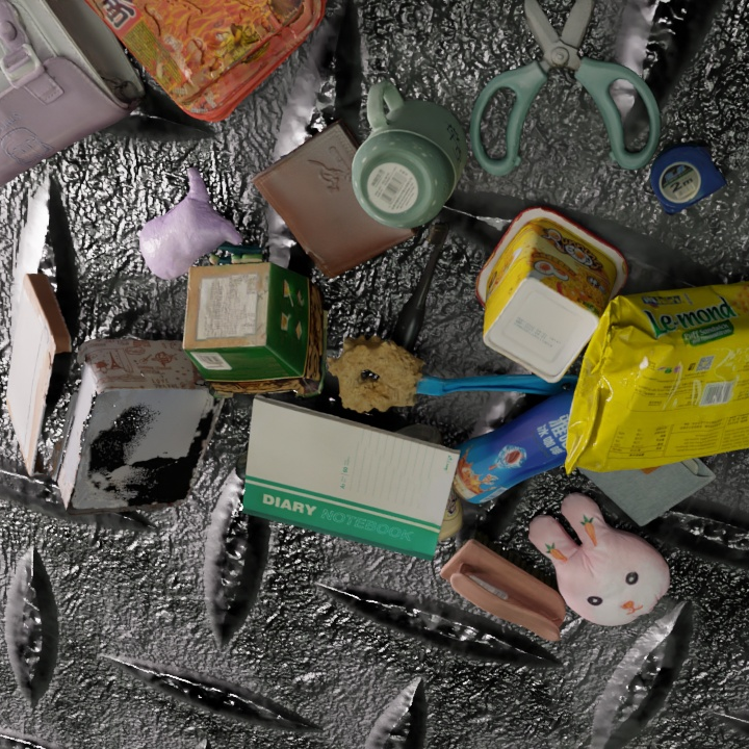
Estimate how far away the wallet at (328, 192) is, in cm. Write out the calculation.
Edge pixels: (298, 146), (370, 259)
Actual size across the line of sight ~ 12.2 cm
Size in pixels = sqrt((370 - 298)**2 + (259 - 146)**2) = 134 px
Focal length ~ 950 px
Distance = focal length * actual size / size in pixels = 950 * 12.2 / 134 = 86.5 cm
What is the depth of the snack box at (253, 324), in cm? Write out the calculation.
Edge pixels: (184, 324), (325, 324)
Actual size across the line of sight ~ 12.9 cm
Size in pixels = 325 - 184 = 141 px
Distance = focal length * actual size / size in pixels = 950 * 12.9 / 141 = 86.9 cm
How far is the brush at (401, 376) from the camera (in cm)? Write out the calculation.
Edge pixels: (338, 396), (571, 377)
Actual size across the line of sight ~ 22.6 cm
Size in pixels = sqrt((571 - 338)**2 + (396 - 377)**2) = 234 px
Distance = focal length * actual size / size in pixels = 950 * 22.6 / 234 = 91.8 cm
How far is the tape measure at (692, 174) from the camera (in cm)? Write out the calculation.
Edge pixels: (652, 191), (712, 158)
Actual size across the line of sight ~ 5.8 cm
Size in pixels = sqrt((712 - 652)**2 + (191 - 158)**2) = 68 px
Distance = focal length * actual size / size in pixels = 950 * 5.8 / 68 = 81.0 cm
